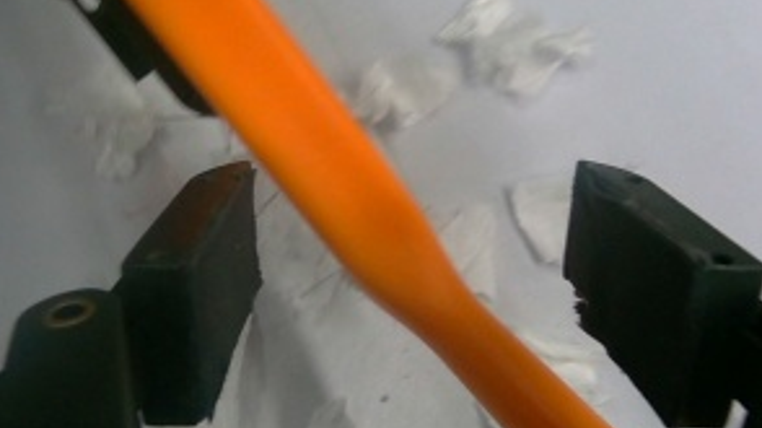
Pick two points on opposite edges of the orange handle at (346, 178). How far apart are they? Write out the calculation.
Actual size ≈ 1.5 cm
Edge pixels: (304, 213), (378, 152)
Size in the image = √((378 - 304)² + (213 - 152)²) = 96 px
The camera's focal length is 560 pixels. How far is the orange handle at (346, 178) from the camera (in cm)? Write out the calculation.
Depth = focal length · actual size / size in the image = 560 · 1.5 / 96 = 8.8 cm
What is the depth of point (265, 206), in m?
0.210
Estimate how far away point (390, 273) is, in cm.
8.9
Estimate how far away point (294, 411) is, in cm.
19.1
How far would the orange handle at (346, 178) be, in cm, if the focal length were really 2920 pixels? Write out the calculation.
Depth = focal length · actual size / size in the image = 2920 · 1.5 / 96 = 45.6 cm
